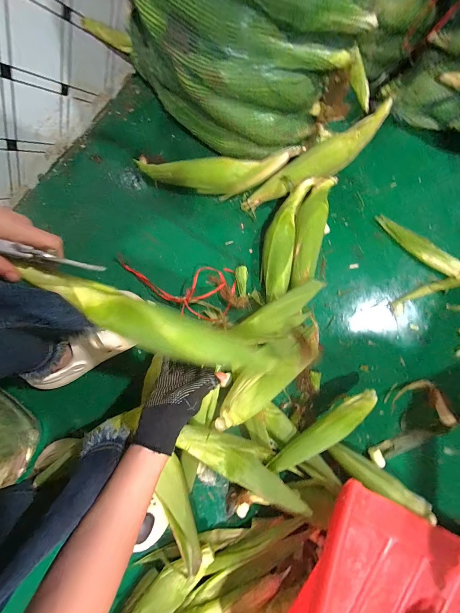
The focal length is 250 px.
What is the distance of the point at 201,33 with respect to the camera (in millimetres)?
440

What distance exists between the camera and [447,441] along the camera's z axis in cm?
50.0

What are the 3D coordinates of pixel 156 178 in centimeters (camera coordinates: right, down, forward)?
(-17.2, -30.0, 60.8)

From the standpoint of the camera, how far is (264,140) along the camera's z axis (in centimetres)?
56.4

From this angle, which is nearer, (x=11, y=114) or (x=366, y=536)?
(x=366, y=536)

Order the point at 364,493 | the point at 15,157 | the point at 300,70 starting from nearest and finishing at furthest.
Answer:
the point at 364,493 < the point at 300,70 < the point at 15,157

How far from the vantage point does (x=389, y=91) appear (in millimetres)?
661

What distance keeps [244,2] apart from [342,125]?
1.166ft

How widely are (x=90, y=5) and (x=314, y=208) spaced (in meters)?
0.671

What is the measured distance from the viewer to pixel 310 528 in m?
0.437

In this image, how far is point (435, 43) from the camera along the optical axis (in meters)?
0.569

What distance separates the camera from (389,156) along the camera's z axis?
26.12 inches

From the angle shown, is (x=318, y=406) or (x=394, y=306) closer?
(x=318, y=406)

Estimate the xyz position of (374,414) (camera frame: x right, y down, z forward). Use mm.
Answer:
(300, 225, 521)

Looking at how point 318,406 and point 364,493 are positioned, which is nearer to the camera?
point 364,493

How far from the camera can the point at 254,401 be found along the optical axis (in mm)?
446

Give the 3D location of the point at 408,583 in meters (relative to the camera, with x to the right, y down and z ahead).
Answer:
(0.302, 0.469, 0.413)

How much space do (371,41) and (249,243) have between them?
54.9 cm

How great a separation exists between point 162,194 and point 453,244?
0.694m

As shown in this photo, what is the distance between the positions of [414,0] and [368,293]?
612mm

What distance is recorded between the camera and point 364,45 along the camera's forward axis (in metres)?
0.616

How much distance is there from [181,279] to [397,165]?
61.8 cm

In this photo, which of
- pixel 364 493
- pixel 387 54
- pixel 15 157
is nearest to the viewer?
pixel 364 493
